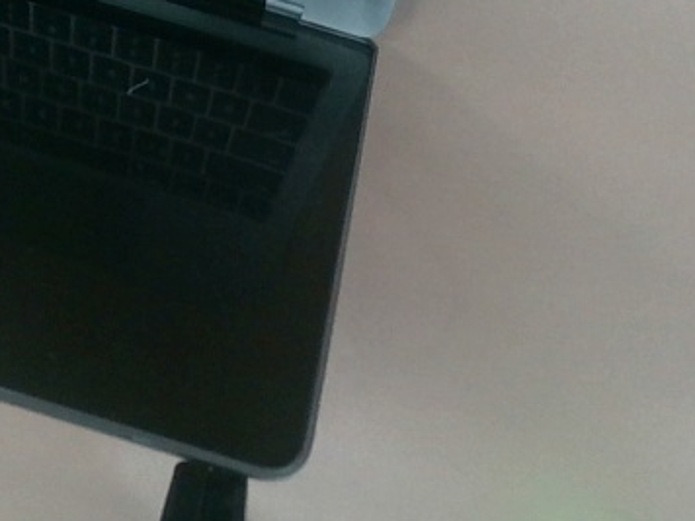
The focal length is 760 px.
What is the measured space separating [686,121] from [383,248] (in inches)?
5.45

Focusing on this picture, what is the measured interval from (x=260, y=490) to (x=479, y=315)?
0.192 meters

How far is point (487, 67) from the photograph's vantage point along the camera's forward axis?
1.024 feet

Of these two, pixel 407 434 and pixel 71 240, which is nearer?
pixel 71 240

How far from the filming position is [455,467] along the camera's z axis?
1.478ft

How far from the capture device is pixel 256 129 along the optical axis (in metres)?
0.232

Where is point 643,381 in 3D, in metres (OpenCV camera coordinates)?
(0.149, 0.061, 0.403)

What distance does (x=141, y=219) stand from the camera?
18.6 cm

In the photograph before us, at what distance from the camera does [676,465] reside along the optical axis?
17.16 inches

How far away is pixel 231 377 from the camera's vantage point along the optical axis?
0.524 ft

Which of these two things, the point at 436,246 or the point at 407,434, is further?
the point at 407,434

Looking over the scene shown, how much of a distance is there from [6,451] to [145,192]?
36.0 cm

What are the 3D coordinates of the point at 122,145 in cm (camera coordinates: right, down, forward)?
(-6.3, -3.2, 20.5)

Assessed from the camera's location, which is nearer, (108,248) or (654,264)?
(108,248)

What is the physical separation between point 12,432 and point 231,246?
351 millimetres

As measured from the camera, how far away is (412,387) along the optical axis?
0.417 meters

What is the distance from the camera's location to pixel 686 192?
1.114 feet

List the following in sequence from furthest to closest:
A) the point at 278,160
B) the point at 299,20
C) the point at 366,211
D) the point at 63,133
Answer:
1. the point at 366,211
2. the point at 299,20
3. the point at 278,160
4. the point at 63,133

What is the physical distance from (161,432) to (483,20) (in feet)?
0.724

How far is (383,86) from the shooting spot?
31.9 cm

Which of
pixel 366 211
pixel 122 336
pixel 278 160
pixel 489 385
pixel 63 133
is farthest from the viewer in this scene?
pixel 489 385

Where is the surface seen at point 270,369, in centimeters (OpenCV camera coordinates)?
(-1.7, 2.4, 16.4)

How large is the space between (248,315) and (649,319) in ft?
0.870
